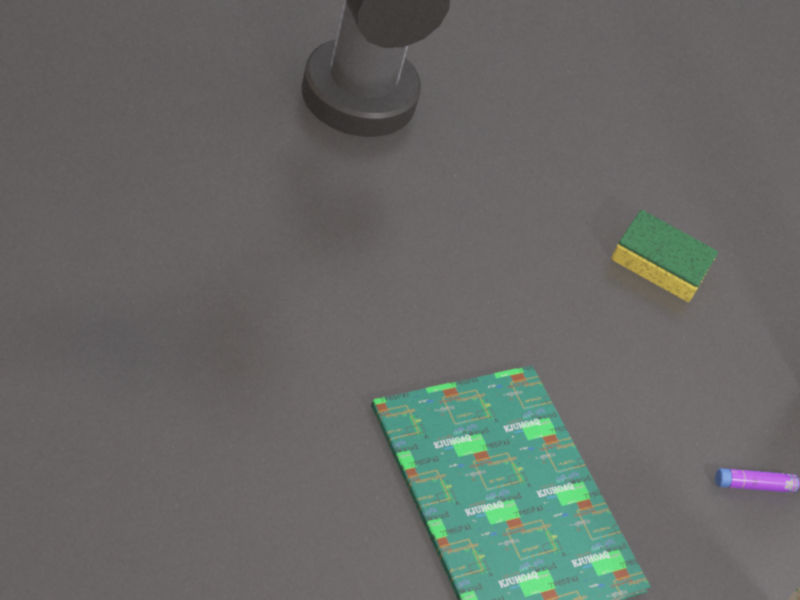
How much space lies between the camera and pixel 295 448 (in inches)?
48.33

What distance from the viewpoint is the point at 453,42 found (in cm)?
162.7

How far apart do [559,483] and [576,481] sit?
0.017 m

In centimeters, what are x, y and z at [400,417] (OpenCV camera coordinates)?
(0.0, 10.6, 126.0)

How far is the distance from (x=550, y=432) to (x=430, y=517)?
154 millimetres

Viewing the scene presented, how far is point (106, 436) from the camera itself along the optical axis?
119.6 cm

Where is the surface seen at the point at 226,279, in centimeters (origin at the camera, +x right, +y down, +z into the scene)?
(-16.5, -2.0, 133.3)

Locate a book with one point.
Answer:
(506, 492)

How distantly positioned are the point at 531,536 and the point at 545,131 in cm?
53.0

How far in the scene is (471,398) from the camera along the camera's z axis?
4.234 ft

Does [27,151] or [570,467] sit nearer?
[570,467]

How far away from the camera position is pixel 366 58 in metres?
1.443

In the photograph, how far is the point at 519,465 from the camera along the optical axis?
1.254 metres

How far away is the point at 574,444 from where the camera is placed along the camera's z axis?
1281 mm

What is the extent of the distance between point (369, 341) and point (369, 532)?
0.675ft

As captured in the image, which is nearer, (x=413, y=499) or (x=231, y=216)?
(x=413, y=499)

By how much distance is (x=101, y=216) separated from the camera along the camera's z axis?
135.0 centimetres

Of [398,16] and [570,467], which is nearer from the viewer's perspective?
[570,467]
